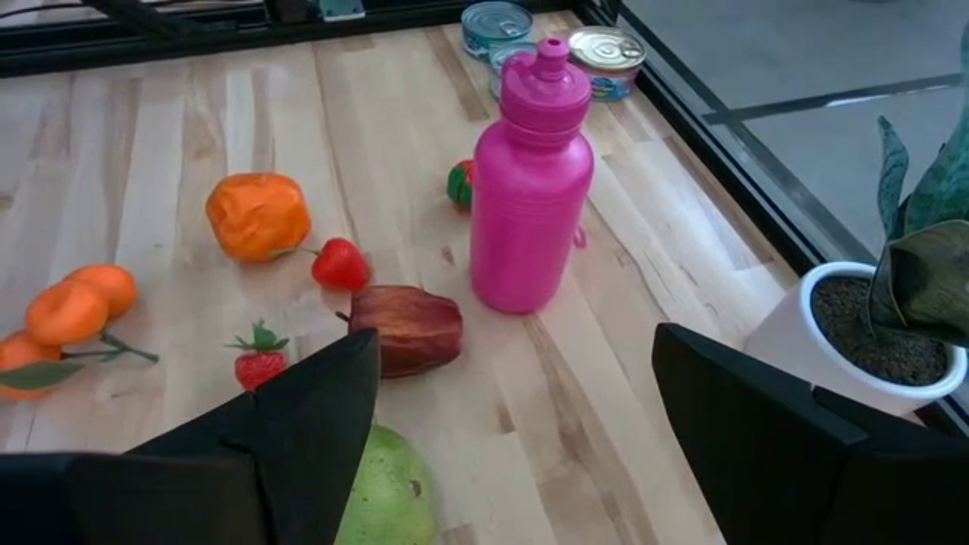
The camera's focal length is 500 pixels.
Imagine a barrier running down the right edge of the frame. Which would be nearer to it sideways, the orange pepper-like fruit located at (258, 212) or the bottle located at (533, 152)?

the bottle

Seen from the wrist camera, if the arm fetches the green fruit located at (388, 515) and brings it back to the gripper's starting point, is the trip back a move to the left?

no

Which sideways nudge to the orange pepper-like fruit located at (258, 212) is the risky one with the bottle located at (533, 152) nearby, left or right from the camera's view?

right

